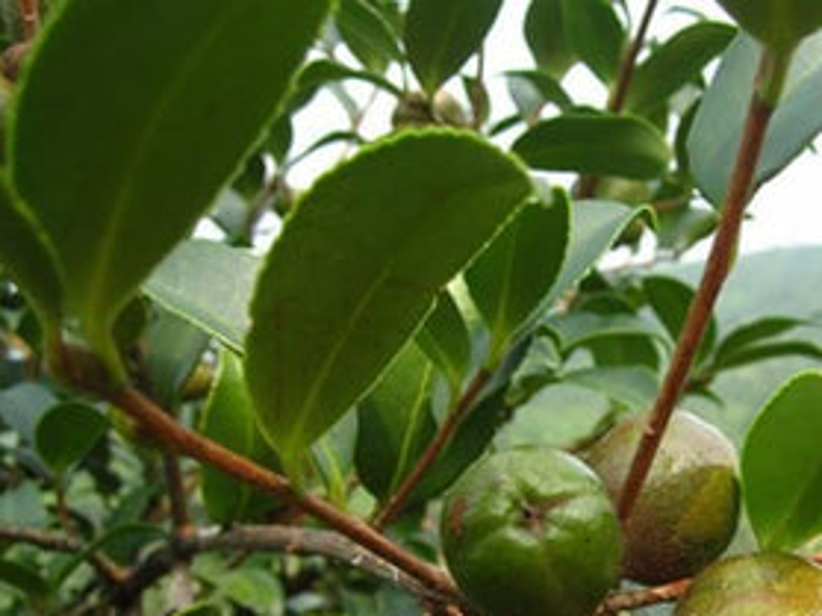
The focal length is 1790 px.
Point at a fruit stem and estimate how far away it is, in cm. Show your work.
Position in the image: (708, 281)
Opposite edges: (626, 517), (779, 57)
Apparent size = √((779 − 626)² + (517 − 57)²) = 485 px
Actual size ≈ 6.4 cm
Distance = focal length × actual size ÷ apparent size = 1790 × 6.4 ÷ 485 = 23.6 cm
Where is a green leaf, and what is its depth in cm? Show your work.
Position in the image: (366, 272)
Opposite edges: (257, 417), (472, 137)
Apparent size = √((472 − 257)² + (417 − 137)²) = 353 px
Actual size ≈ 4.7 cm
Distance = focal length × actual size ÷ apparent size = 1790 × 4.7 ÷ 353 = 23.8 cm
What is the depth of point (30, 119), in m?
0.202
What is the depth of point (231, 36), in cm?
20.6
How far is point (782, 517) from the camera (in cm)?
30.3
